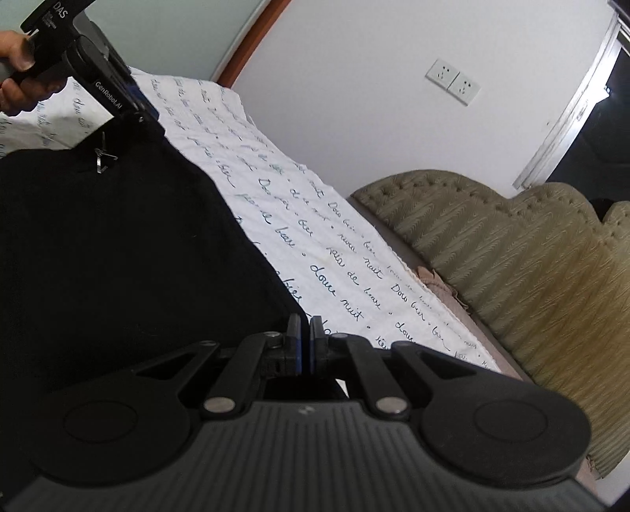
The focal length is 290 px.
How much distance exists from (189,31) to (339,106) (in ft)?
2.14

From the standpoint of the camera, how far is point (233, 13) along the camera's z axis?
86.6cm

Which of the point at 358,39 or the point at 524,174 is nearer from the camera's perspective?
the point at 524,174

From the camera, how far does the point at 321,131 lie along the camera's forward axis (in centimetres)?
100.9

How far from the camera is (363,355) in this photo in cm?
8.3

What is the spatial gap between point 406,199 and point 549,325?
2.222 ft

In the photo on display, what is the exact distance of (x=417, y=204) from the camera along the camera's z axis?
86.8 cm

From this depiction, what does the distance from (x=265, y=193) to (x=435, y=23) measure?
3.028 feet

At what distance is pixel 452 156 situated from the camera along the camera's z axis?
826mm

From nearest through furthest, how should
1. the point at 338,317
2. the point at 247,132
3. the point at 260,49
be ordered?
the point at 338,317 < the point at 247,132 < the point at 260,49

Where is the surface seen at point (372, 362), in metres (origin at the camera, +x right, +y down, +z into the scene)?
(0.019, 0.031, 0.076)

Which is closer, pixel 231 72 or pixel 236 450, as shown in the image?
pixel 236 450

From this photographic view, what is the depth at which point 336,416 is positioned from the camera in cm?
5.0

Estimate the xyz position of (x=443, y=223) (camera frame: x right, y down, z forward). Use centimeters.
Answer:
(43.4, -8.3, 83.9)

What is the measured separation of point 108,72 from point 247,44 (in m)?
1.14

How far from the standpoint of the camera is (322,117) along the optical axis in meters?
1.00

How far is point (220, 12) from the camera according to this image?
82.4 cm

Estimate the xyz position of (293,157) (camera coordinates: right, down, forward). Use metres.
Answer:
(-0.042, -0.352, 1.080)

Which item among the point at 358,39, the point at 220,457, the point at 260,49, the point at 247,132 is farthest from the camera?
the point at 260,49

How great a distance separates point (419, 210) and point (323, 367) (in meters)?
0.86

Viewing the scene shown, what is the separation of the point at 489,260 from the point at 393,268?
489mm

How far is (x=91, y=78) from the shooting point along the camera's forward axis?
148mm
